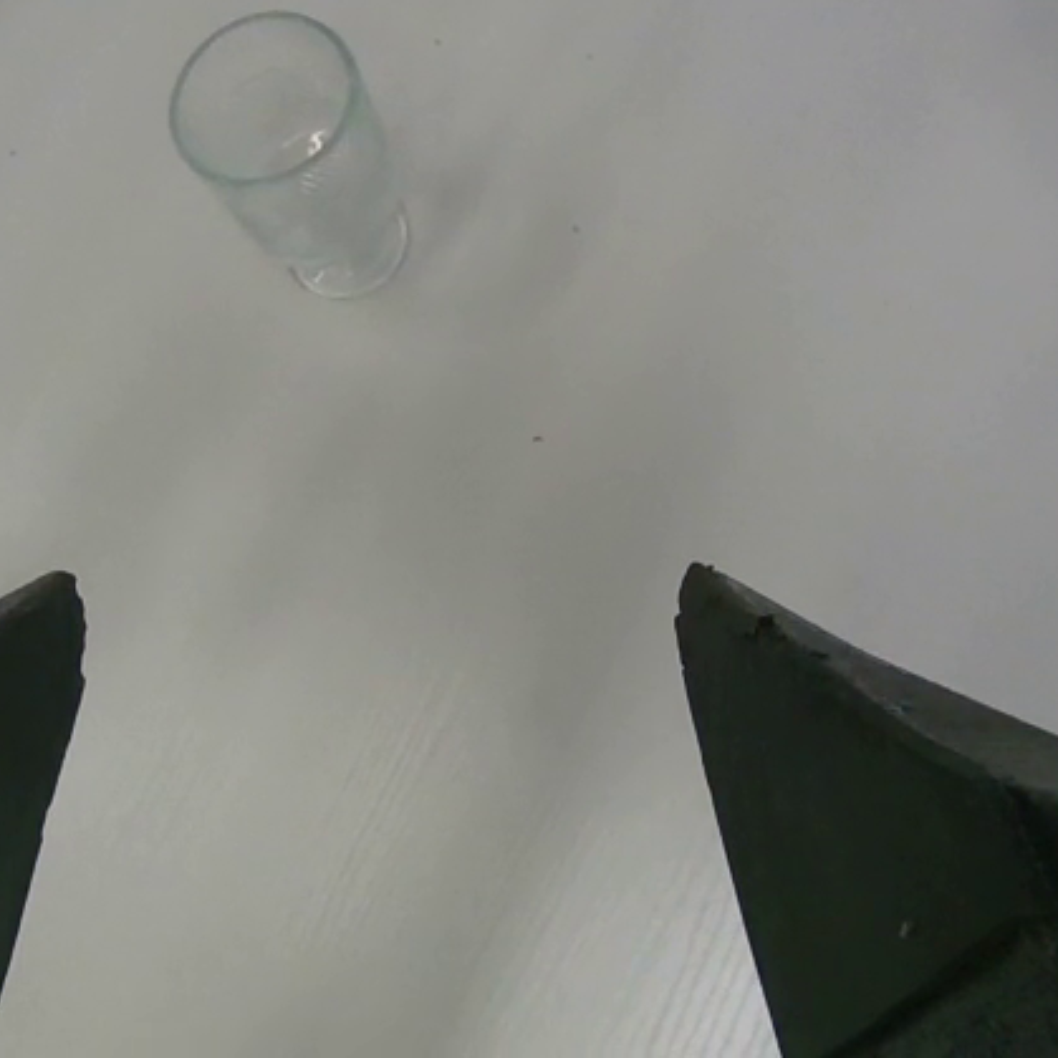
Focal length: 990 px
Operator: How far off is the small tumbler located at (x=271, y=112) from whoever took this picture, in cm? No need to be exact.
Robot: From the lens, the small tumbler located at (x=271, y=112) is about 38 cm away.
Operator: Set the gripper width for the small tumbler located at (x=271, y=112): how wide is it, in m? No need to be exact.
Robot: For the small tumbler located at (x=271, y=112), the width is 0.06 m.
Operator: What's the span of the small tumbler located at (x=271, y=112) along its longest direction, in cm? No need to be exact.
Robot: Measured along its longest side, the small tumbler located at (x=271, y=112) is about 12 cm.
